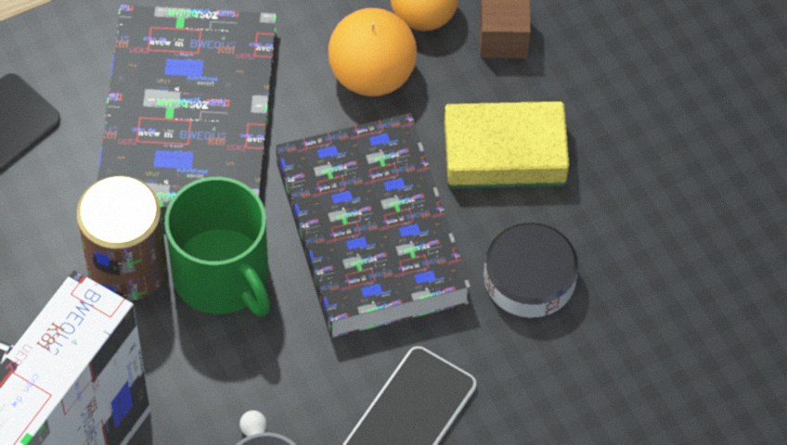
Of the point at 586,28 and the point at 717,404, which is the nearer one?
the point at 717,404

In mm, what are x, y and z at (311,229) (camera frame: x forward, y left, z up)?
(2306, 75, -6)

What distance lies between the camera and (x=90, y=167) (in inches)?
93.47

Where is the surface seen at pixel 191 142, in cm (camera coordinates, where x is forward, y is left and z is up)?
(236.0, 19.0, 7.6)

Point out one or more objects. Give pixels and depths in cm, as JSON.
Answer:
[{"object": "can", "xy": [531, 270], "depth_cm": 228.8}, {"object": "block", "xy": [504, 28], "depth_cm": 240.4}]

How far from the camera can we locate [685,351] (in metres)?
2.29

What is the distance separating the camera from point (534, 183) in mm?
2367

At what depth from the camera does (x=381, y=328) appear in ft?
7.53

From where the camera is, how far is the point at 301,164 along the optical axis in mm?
2339

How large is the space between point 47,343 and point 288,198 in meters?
0.38

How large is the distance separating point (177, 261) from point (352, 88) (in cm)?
26.4

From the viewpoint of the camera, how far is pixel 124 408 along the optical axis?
2182mm

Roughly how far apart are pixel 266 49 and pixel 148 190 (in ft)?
0.80

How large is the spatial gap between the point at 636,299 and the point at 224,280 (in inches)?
15.06

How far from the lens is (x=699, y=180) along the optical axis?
237.8 cm

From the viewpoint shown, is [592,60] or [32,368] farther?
[592,60]

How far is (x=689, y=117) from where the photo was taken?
2.41 m
